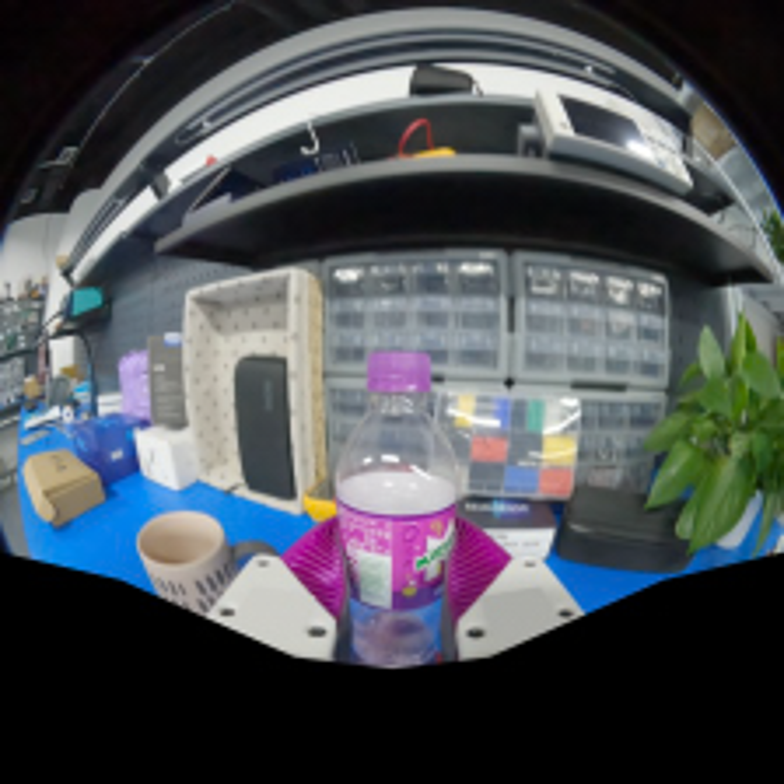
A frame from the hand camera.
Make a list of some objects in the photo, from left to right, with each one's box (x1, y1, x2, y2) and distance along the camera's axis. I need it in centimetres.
- white box: [133, 427, 200, 490]; 42.0 cm
- beige mug: [136, 511, 273, 616]; 22.9 cm
- white fabric storage basket: [182, 270, 326, 514]; 45.8 cm
- black speaker: [234, 357, 298, 500]; 39.6 cm
- colorful compartment box: [434, 392, 581, 500]; 36.1 cm

